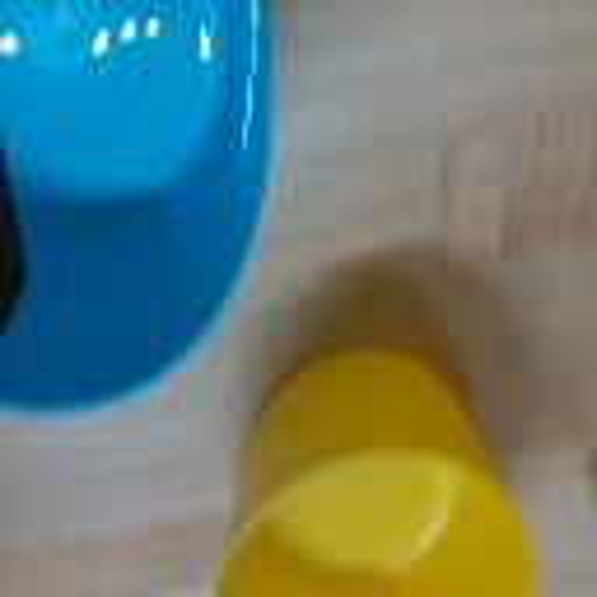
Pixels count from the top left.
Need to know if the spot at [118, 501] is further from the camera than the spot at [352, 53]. yes
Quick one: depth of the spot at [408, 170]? ~19.0 centimetres
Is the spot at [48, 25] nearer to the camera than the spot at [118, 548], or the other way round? the spot at [48, 25]
